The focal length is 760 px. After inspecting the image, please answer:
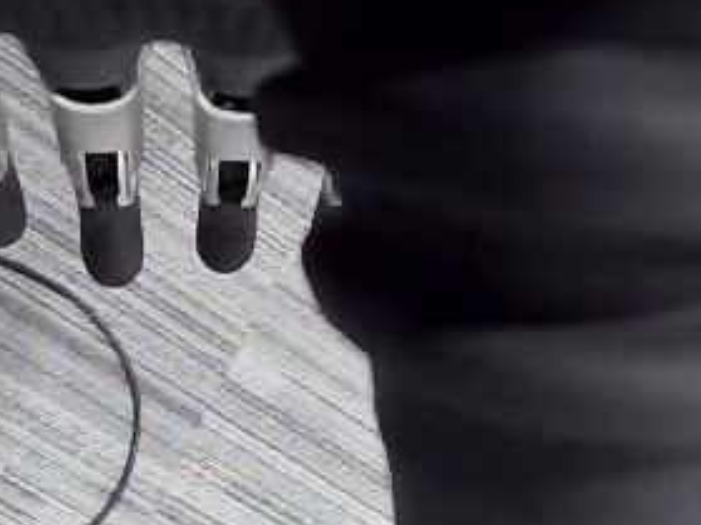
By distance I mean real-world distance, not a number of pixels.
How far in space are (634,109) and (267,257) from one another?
0.62 meters

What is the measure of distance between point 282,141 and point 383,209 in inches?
0.63

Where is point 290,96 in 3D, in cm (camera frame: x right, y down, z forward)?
(-0.6, -1.5, 7.4)

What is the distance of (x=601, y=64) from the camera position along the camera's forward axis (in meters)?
0.06

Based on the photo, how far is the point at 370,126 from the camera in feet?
0.22

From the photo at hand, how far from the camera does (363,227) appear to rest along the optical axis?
0.07 m

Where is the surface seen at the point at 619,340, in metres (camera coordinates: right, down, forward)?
(0.021, 0.007, 0.066)

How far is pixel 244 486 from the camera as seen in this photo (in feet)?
2.06

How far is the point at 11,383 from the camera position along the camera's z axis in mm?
544

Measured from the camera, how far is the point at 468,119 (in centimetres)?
6.3

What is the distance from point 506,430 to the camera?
71mm

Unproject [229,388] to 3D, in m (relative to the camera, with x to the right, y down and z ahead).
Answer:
(-0.103, 0.107, 0.635)

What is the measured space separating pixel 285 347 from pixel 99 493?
0.677ft

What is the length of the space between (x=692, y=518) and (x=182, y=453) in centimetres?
57.7

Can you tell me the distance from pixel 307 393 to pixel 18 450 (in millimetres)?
257

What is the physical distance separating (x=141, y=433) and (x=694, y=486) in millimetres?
571

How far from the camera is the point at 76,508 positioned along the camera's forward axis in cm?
55.1

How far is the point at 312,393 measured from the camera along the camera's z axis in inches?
26.61
